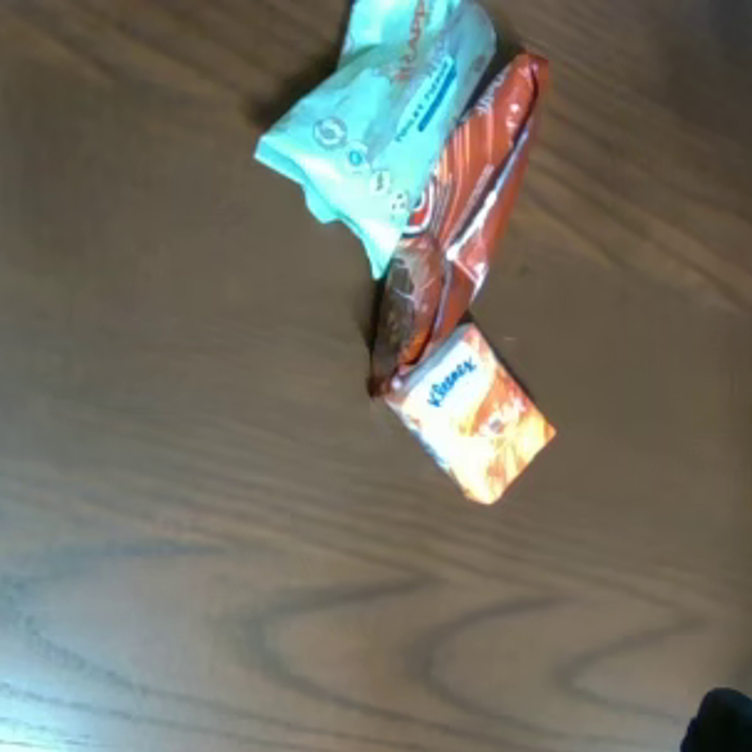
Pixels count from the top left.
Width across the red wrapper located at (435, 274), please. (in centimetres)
3.9

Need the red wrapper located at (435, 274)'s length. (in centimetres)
16.2

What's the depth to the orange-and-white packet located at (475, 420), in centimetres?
37.5

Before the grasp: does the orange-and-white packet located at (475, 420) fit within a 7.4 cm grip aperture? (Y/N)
Y.

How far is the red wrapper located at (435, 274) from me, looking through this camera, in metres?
0.363

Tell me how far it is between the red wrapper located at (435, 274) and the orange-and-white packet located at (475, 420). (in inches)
2.7

